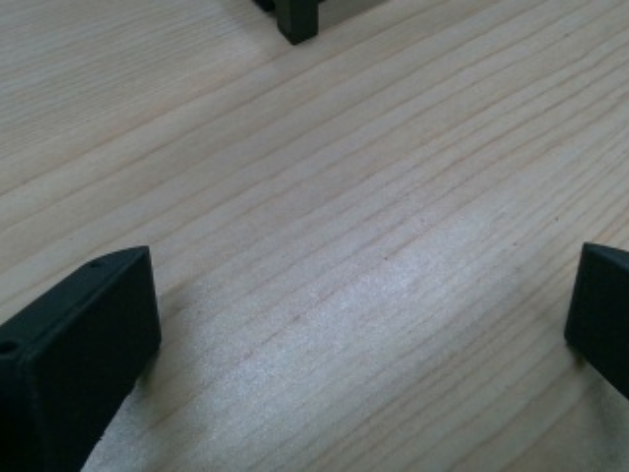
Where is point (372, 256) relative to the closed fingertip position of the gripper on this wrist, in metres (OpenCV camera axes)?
(0.007, 0.000, 0.018)

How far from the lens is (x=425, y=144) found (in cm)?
14.9

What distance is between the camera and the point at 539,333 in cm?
12.1

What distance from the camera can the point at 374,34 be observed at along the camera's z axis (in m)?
0.175

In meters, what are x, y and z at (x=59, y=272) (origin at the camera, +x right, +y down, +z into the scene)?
(-0.077, 0.011, 0.128)

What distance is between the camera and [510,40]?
0.173m

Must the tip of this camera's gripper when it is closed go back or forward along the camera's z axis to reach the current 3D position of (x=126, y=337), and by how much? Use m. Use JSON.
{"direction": "back", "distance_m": 0.035}

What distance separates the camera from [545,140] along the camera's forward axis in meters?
0.151

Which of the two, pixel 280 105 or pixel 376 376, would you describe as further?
pixel 280 105

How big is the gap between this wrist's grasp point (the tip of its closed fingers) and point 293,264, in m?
0.023

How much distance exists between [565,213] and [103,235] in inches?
5.83

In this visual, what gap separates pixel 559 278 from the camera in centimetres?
12.8

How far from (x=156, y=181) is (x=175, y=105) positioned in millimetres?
34

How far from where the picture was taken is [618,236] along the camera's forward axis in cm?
13.5

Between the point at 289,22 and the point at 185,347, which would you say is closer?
the point at 185,347

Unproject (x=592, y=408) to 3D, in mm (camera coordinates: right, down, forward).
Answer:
(74, 45, 112)

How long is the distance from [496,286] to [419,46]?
10.3 centimetres

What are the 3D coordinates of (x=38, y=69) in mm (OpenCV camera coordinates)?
(-108, -65, 165)

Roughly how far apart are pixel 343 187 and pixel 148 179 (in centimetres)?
6.5

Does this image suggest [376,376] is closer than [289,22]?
Yes

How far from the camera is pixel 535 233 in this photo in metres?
0.135

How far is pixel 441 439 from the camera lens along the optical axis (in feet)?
0.355

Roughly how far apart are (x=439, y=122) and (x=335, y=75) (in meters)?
0.044

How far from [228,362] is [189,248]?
37 mm

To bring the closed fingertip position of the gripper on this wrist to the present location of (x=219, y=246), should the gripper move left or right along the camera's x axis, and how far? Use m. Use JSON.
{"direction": "left", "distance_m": 0.040}
